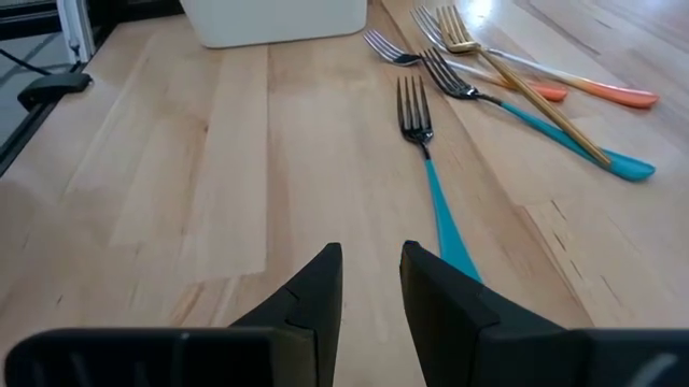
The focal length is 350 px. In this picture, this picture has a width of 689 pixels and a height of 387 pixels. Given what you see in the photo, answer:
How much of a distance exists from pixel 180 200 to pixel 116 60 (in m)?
0.256

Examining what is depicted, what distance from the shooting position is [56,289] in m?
0.182

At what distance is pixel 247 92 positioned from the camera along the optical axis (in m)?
0.302

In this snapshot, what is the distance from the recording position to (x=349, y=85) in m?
0.294

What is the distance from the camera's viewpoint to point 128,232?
20.5cm

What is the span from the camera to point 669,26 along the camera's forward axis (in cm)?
31.5

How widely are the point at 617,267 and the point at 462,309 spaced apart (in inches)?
5.70

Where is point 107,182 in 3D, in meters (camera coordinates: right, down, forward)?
(-0.162, -0.009, 0.238)

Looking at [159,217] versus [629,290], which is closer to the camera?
[629,290]

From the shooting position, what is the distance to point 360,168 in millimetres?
225

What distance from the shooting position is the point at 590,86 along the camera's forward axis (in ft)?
0.844

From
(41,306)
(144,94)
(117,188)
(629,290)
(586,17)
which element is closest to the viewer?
(629,290)

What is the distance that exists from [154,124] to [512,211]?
10.65 inches

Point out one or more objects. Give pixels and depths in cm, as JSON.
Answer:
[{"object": "blue-handled fork", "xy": [432, 161], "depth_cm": 22.2}]

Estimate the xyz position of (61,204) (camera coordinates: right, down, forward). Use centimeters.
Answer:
(-18.3, 0.6, 22.6)

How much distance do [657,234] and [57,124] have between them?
0.427 metres

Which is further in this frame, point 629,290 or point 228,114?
point 228,114

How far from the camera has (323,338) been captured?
0.065 meters
